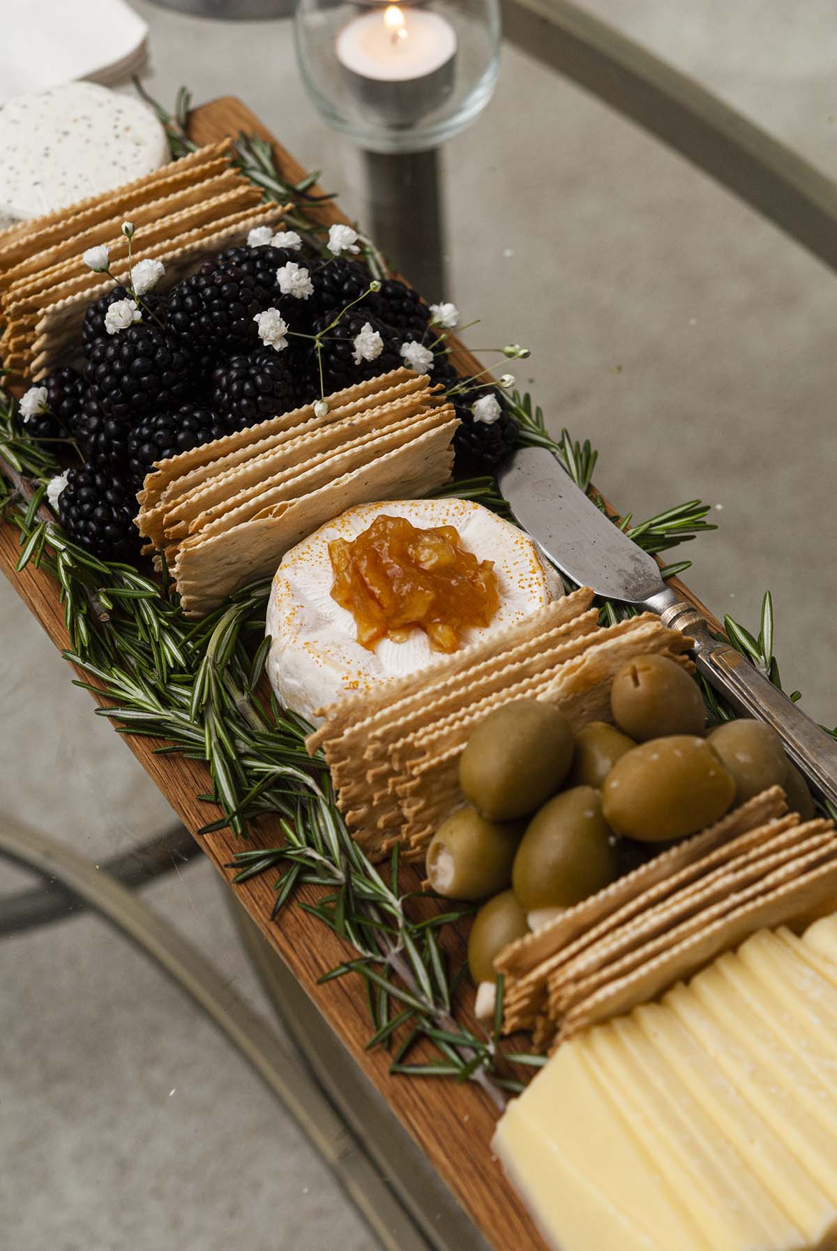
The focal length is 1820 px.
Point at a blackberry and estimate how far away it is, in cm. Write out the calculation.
Position in the image: (139, 372)
Opposite edges: (91, 384), (193, 359)
Size in the image = sqrt((193 - 91)**2 + (384 - 359)**2) = 105 px
Actual size ~ 3.0 cm
Depth = focal length * actual size / size in the image = 1820 * 3.0 / 105 = 52.0 cm
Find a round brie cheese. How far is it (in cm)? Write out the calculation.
Position in the image: (332, 627)
Opposite edges: (269, 654), (529, 539)
Size in the image = sqrt((529 - 269)**2 + (654 - 539)**2) = 284 px
Actual size ~ 7.6 cm
Depth = focal length * actual size / size in the image = 1820 * 7.6 / 284 = 48.7 cm
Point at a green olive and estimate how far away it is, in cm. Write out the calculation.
Position in the image: (667, 790)
Opposite edges: (603, 808), (729, 773)
Size in the image = sqrt((729 - 603)**2 + (808 - 773)**2) = 131 px
Actual size ~ 3.0 cm
Depth = focal length * actual size / size in the image = 1820 * 3.0 / 131 = 41.7 cm
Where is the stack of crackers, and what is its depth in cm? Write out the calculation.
Position in the image: (453, 700)
Opposite edges: (337, 791), (652, 615)
Size in the image = sqrt((652 - 337)**2 + (791 - 615)**2) = 361 px
Actual size ~ 8.9 cm
Depth = focal length * actual size / size in the image = 1820 * 8.9 / 361 = 44.9 cm
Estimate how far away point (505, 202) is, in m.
0.65
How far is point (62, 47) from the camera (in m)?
0.65
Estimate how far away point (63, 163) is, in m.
0.60
